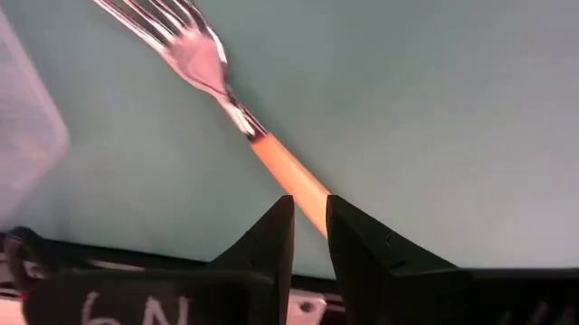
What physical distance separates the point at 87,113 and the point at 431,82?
15.5 centimetres

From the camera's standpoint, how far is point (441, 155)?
13.8cm

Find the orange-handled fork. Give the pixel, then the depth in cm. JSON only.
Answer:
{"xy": [272, 157], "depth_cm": 14.1}

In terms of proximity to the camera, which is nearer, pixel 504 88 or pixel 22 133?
pixel 504 88

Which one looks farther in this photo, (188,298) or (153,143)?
(153,143)

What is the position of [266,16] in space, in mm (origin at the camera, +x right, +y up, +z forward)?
(-8, 53, 109)

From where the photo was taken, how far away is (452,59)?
0.11 meters

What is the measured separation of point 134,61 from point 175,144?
4.2 cm

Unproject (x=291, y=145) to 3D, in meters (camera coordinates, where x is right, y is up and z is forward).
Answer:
(0.002, 0.006, 0.141)

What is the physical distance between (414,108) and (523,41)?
0.141ft

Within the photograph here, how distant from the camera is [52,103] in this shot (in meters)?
0.14

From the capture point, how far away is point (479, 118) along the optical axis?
0.13 metres

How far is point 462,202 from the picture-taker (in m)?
0.15

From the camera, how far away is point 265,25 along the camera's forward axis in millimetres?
111

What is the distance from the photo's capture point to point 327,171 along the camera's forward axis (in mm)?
149

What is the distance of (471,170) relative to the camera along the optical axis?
0.14 m

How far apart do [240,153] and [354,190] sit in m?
0.06

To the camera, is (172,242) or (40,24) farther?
(172,242)
